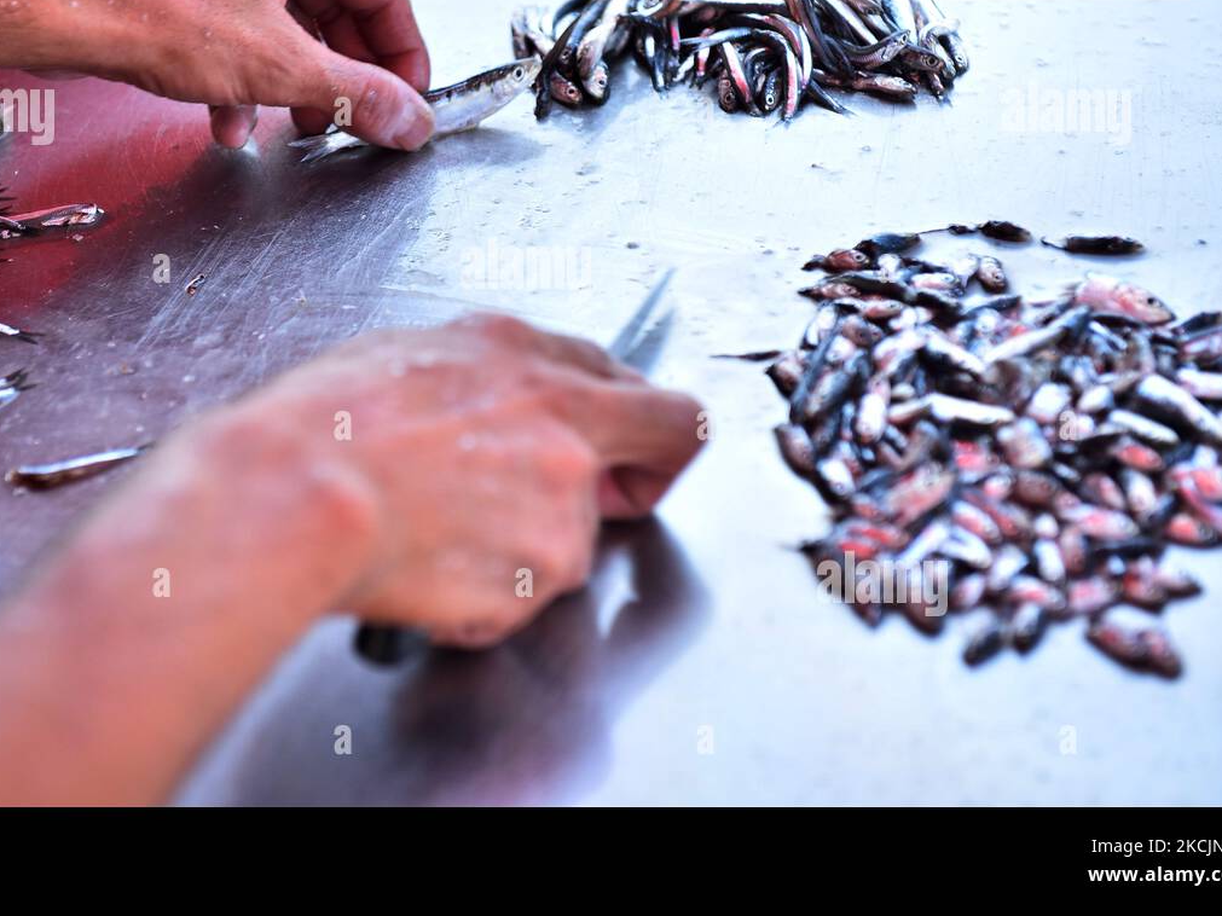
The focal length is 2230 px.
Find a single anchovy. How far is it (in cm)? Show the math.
Position in the image: (446, 104)
Opposite edges: (305, 155), (540, 70)
Size in pixels = √((540 - 305)² + (155 - 70)²) = 250 px
True size ≈ 9.2 cm
Depth = focal length × true size / size in pixels = 2230 × 9.2 / 250 = 82.1 cm
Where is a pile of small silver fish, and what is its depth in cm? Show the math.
Position in the image: (752, 21)
Opposite edges: (510, 30), (954, 21)
Size in pixels = √((954 - 510)² + (30 - 21)²) = 444 px
True size ≈ 16.9 cm
Depth = focal length × true size / size in pixels = 2230 × 16.9 / 444 = 84.9 cm
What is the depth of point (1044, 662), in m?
0.591
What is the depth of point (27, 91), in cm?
85.6
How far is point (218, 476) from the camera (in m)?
0.553
